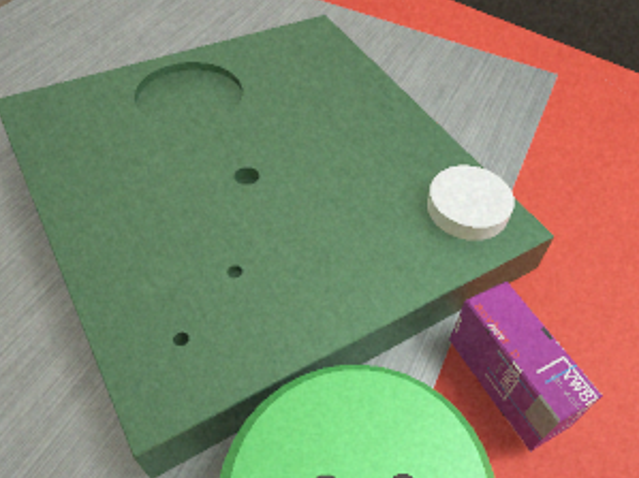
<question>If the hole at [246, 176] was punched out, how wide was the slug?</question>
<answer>1.1 cm.</answer>
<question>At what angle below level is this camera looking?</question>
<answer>51 degrees.</answer>
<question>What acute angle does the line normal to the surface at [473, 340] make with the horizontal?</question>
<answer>0 degrees.</answer>
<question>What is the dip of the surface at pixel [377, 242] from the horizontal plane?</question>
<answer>0 degrees.</answer>
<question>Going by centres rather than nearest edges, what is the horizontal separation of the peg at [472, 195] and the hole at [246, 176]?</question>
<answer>10.1 cm.</answer>
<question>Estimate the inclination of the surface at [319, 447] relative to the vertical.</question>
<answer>90 degrees.</answer>
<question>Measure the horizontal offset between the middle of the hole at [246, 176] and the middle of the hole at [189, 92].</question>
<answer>6.8 cm.</answer>
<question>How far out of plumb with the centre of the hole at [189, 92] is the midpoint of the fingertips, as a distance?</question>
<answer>22.3 cm.</answer>
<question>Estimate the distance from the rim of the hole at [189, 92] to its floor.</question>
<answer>0.5 cm.</answer>
